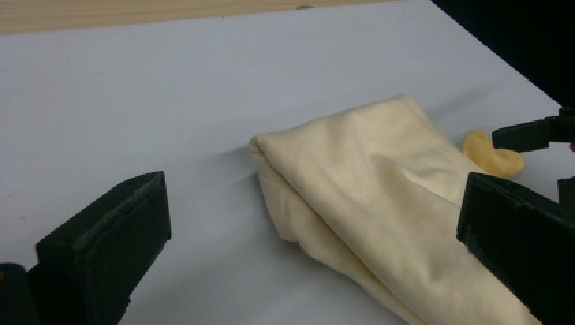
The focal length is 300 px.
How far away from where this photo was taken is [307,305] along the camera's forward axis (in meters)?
0.17

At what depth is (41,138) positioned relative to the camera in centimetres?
17.6

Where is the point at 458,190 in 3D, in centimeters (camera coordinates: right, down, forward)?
(12.1, 2.0, 20.9)

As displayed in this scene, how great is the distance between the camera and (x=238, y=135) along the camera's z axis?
0.22m

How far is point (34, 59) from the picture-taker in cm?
20.5

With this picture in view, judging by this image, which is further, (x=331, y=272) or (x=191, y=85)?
(x=191, y=85)

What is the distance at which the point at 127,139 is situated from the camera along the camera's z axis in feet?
0.63

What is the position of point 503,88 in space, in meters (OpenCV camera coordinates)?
(0.292, -0.101, 0.399)

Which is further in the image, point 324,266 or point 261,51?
point 261,51

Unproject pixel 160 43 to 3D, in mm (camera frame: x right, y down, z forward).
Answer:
(-108, -102, 251)

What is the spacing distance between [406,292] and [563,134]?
202mm

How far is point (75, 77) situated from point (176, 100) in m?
0.07

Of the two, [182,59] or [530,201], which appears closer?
[530,201]

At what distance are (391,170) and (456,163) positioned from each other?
0.07 metres

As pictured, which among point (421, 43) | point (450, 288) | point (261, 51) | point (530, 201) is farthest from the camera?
point (421, 43)

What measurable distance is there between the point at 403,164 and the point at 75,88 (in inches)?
9.22

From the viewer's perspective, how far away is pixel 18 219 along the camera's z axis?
0.15 m

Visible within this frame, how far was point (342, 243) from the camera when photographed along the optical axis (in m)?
0.15

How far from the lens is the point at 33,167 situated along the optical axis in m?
0.17

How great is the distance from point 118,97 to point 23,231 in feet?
0.33

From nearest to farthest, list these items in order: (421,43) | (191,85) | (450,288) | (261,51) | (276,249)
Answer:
(450,288) → (276,249) → (191,85) → (261,51) → (421,43)

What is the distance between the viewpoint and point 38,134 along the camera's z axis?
0.579 feet

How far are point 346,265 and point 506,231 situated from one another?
0.09 meters
